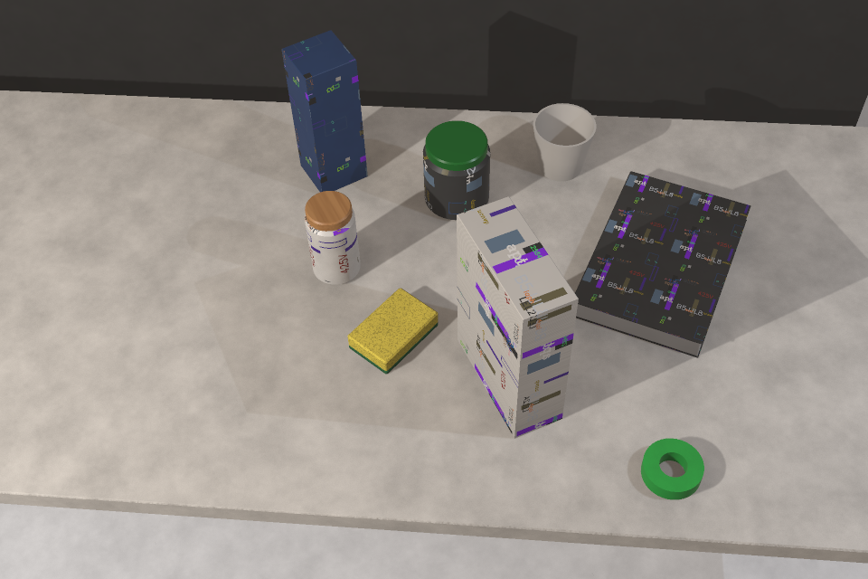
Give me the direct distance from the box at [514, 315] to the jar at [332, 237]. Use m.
0.32
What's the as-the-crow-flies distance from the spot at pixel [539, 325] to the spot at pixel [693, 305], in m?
0.33
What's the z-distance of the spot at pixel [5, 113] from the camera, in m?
1.66
